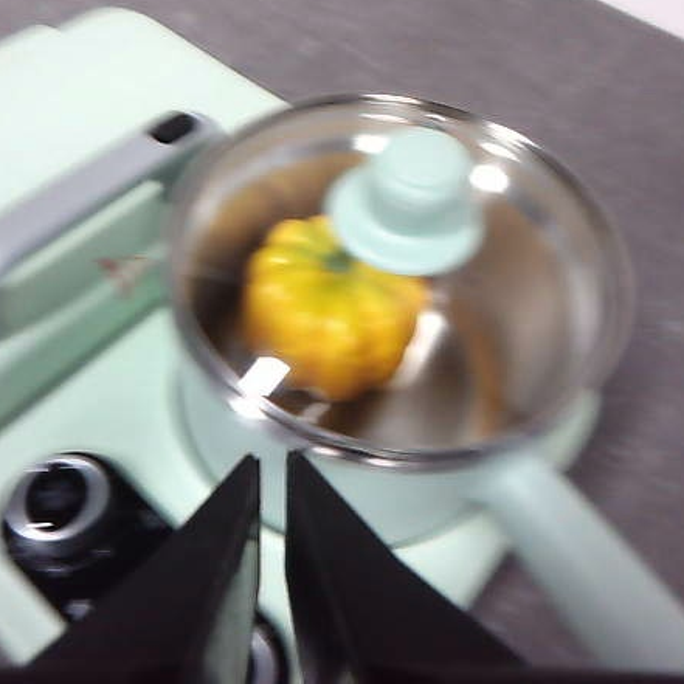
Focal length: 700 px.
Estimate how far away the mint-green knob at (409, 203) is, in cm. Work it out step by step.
Physical span ≈ 4.3 cm
Edge pixels: (332, 218), (471, 192)
Span in pixels = √((471 - 332)² + (218 - 192)²) = 141 px
Distance from the camera = focal length × physical span / span in pixels = 700 × 4.3 / 141 = 21.3 cm
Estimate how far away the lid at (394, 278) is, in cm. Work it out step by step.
Physical span ≈ 15.3 cm
Edge pixels: (171, 278), (630, 278)
Span in pixels = 630 - 171 = 459 px
Distance from the camera = focal length × physical span / span in pixels = 700 × 15.3 / 459 = 23.3 cm
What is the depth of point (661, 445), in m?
0.364
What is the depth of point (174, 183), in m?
0.312
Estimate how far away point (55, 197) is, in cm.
27.1
